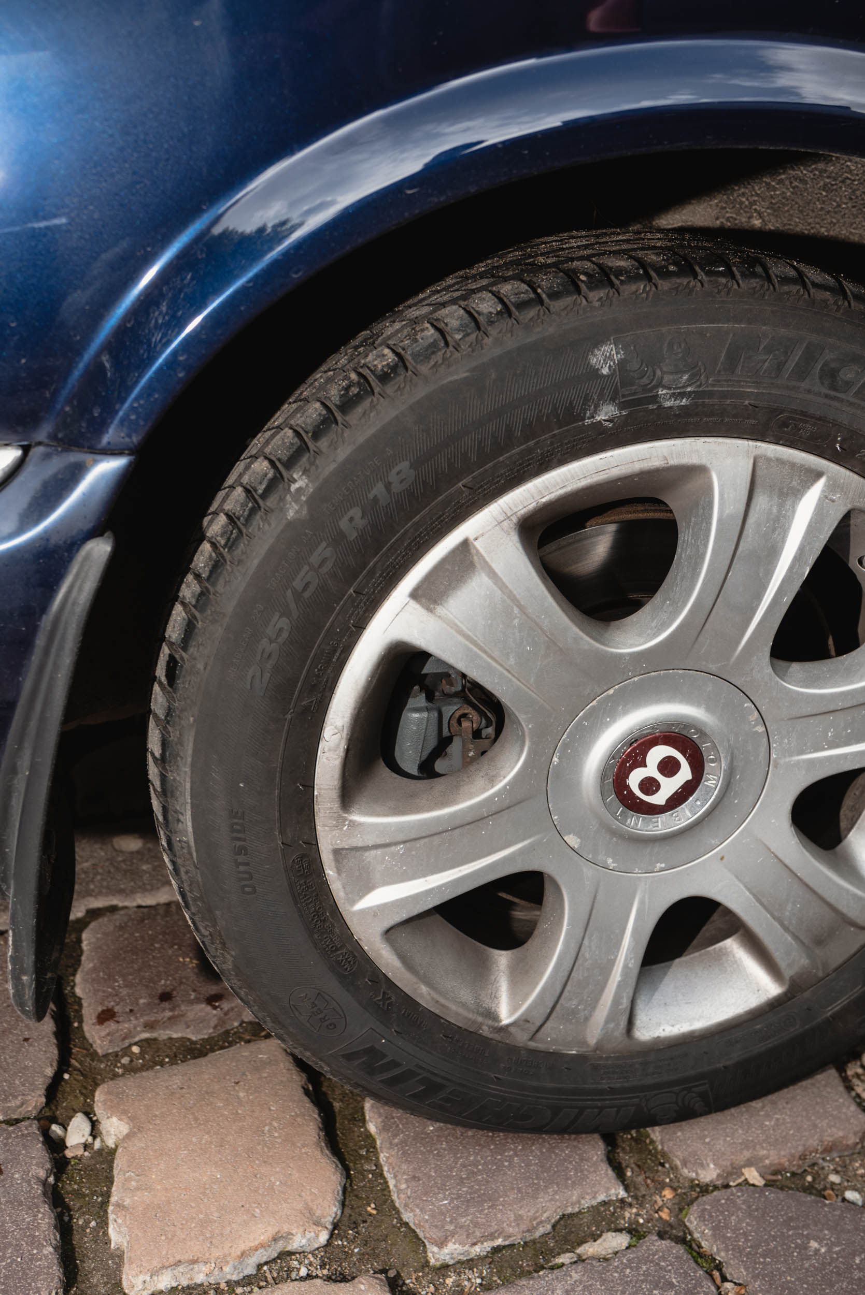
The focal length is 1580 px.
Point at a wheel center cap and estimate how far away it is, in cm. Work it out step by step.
Location: (658, 771)
Edges: (559, 833), (756, 708)
Span in pixels = √((756 - 559)² + (833 - 708)²) = 233 px
Real span ≈ 17.2 cm
Depth = focal length · real span / span in pixels = 1580 · 17.2 / 233 = 116.6 cm
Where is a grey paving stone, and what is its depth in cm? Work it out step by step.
Location: (483, 1181)
Edges: (385, 1171), (623, 1194)
Span in pixels = √((623 - 385)² + (1194 - 1171)²) = 239 px
Real span ≈ 19.0 cm
Depth = focal length · real span / span in pixels = 1580 · 19.0 / 239 = 125.6 cm
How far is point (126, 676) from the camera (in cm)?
124.5
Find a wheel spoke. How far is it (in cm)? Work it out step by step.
Location: (504, 627)
Edges: (424, 570), (595, 694)
Span in pixels = √((595 - 424)² + (694 - 570)²) = 211 px
Real span ≈ 14.8 cm
Depth = focal length · real span / span in pixels = 1580 · 14.8 / 211 = 110.8 cm
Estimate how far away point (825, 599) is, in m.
1.294
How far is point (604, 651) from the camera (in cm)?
112.5
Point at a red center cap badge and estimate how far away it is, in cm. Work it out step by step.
Location: (658, 773)
Edges: (618, 796), (699, 749)
Span in pixels = √((699 - 618)² + (796 - 749)²) = 94 px
Real span ≈ 7.0 cm
Depth = focal length · real span / span in pixels = 1580 · 7.0 / 94 = 117.7 cm
